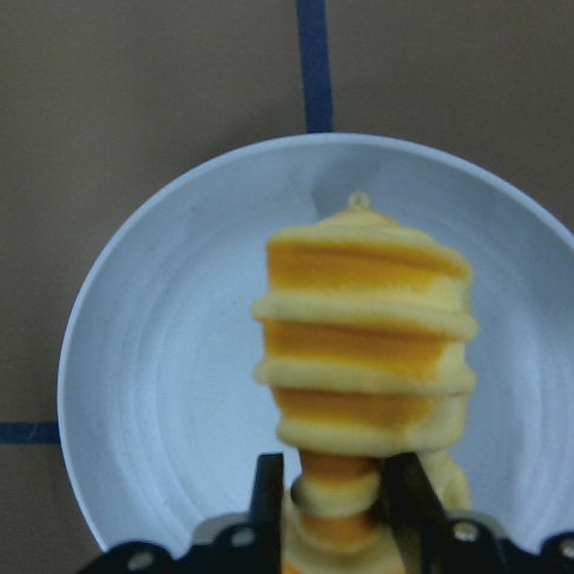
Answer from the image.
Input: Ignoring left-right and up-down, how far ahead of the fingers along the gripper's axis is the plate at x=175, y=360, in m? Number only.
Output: 0.067
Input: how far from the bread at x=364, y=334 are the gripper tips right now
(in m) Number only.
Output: 0.046
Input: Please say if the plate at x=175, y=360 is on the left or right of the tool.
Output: left
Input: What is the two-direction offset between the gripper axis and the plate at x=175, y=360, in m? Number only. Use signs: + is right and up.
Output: -0.061, 0.023
